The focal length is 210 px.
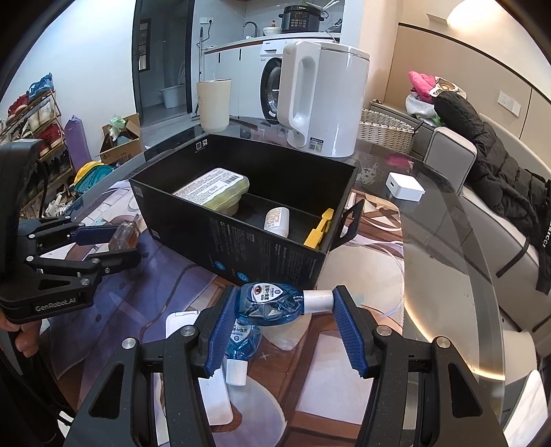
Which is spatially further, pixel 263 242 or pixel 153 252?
pixel 153 252

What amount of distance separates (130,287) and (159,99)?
456.1 centimetres

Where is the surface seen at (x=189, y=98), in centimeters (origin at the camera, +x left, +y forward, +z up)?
(112.8, 189.2, 164.1)

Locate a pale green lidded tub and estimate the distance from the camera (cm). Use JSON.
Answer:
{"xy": [215, 189], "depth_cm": 19.6}

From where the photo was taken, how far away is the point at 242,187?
21.3cm

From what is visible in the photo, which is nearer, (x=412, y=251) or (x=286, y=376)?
(x=286, y=376)

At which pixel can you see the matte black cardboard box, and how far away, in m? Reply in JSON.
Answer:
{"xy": [240, 240], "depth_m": 0.124}

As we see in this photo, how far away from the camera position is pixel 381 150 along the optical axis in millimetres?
451

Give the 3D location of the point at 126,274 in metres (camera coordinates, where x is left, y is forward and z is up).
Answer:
(0.155, 0.160, -0.035)

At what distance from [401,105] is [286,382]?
1655 millimetres

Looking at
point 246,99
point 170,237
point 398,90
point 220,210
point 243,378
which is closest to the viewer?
point 243,378

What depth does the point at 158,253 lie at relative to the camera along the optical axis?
0.597 ft

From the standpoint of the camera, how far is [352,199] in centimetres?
27.1

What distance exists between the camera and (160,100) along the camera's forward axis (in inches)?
116.18

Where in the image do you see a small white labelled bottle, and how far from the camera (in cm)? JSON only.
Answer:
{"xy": [277, 220], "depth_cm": 19.4}

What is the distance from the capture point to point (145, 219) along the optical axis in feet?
0.567

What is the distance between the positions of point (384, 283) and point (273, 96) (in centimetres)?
146.3

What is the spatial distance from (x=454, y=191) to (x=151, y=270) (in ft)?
1.893

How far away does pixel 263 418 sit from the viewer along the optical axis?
0.098 metres

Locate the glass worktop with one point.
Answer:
(437,240)

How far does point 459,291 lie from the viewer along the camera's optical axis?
181mm
